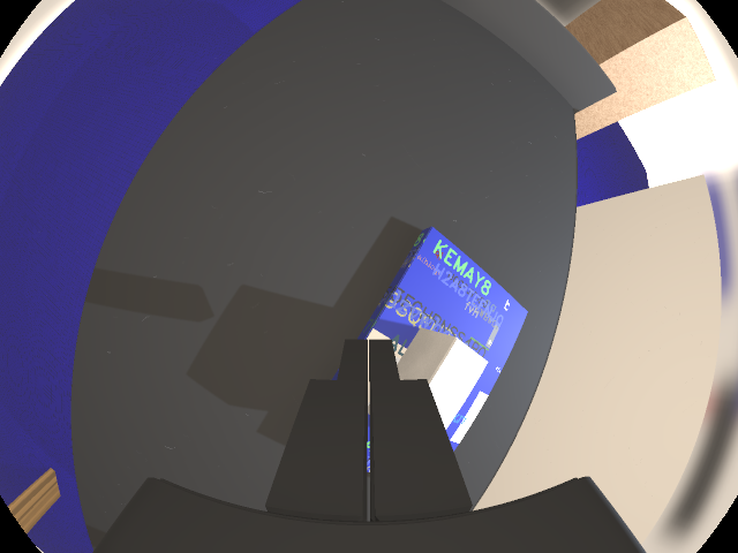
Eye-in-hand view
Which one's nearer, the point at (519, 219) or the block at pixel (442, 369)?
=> block at pixel (442, 369)
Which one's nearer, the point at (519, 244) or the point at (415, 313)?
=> point at (415, 313)
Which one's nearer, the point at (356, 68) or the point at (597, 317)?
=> point at (356, 68)
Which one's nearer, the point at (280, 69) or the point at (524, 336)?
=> point at (280, 69)
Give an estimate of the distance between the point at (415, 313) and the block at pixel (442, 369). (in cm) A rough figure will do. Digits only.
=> 6
